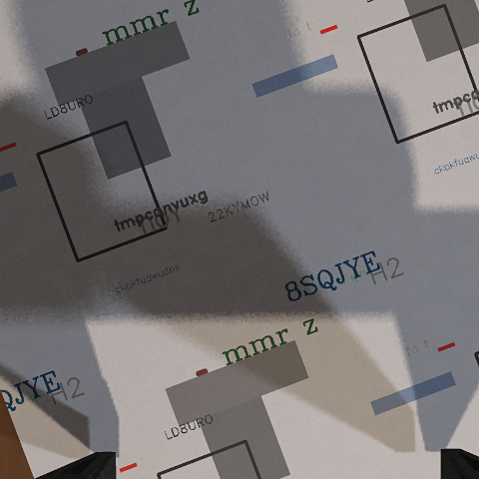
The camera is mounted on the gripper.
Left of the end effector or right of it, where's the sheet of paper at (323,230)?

right

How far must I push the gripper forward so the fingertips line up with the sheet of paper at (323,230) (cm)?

Approximately 1.1cm.

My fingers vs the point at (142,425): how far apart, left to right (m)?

About 0.038m left, I think.

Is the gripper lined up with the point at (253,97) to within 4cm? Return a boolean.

False

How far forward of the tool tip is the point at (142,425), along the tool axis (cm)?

0.9cm or so.

